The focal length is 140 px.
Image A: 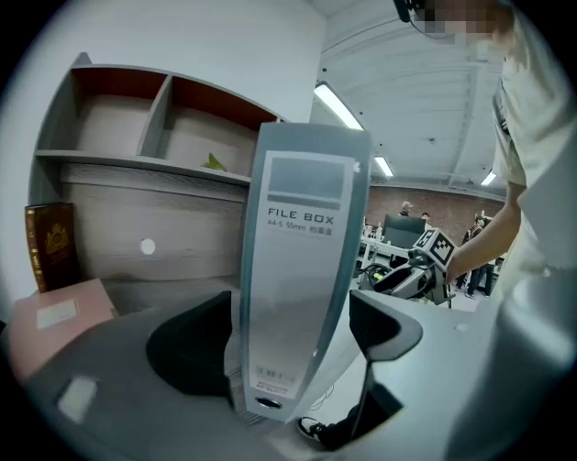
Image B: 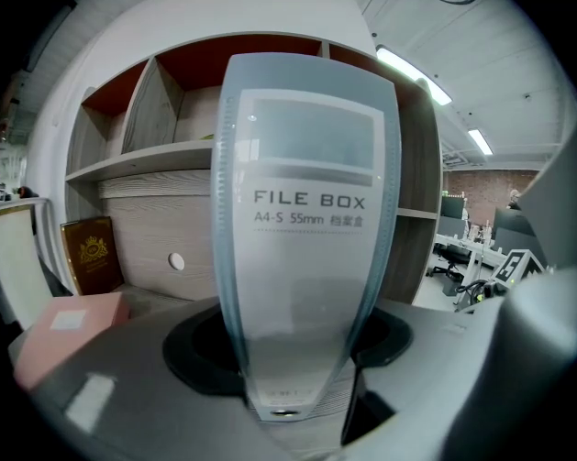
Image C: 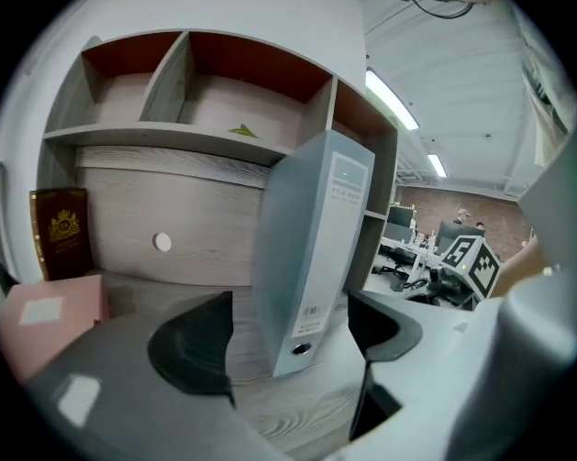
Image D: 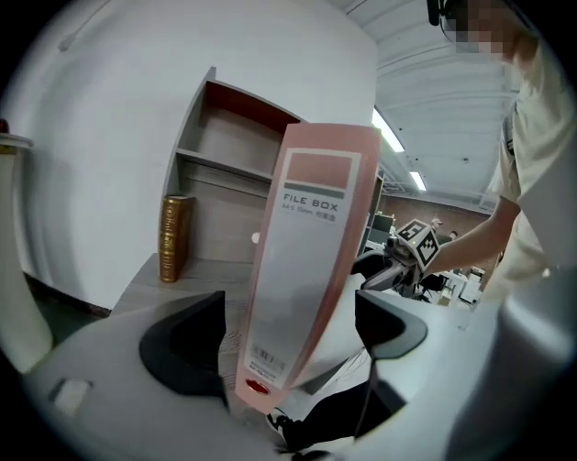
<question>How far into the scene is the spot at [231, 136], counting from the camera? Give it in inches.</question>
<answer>Approx. 15.7 inches</answer>
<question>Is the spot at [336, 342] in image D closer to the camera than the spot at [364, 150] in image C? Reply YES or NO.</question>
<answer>NO</answer>
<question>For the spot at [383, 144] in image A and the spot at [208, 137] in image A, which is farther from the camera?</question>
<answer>The spot at [383, 144] in image A</answer>
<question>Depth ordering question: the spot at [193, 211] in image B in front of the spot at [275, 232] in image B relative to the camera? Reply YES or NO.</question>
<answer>NO</answer>
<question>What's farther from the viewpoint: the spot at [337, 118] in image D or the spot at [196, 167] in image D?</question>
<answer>The spot at [337, 118] in image D</answer>
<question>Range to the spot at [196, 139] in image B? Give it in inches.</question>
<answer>Approx. 9.3 inches</answer>
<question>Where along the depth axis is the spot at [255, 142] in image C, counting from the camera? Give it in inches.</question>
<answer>Approx. 7.0 inches</answer>
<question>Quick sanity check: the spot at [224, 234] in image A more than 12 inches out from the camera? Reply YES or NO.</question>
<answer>YES</answer>
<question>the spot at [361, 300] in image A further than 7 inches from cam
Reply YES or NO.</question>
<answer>NO</answer>
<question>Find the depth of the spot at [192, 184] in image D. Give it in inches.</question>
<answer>Approx. 15.2 inches</answer>
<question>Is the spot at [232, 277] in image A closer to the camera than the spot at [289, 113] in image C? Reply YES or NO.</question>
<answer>NO</answer>
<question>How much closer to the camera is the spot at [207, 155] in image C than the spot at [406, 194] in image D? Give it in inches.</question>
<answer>141.5 inches</answer>
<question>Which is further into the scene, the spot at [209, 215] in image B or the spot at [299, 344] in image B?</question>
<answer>The spot at [209, 215] in image B</answer>
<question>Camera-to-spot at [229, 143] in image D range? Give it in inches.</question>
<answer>Approx. 15.9 inches</answer>
